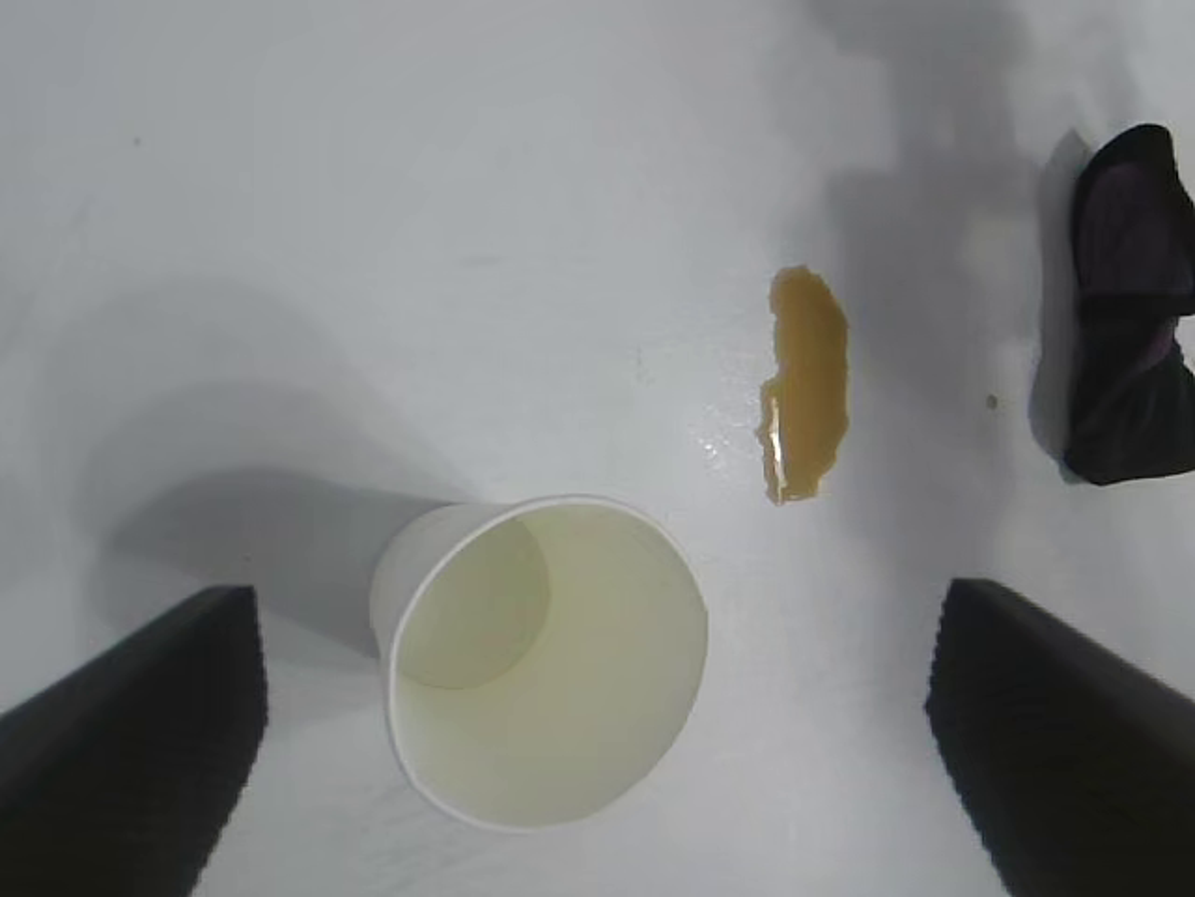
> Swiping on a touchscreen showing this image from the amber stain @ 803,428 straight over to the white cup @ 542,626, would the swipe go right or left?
left
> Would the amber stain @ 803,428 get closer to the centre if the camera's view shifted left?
no
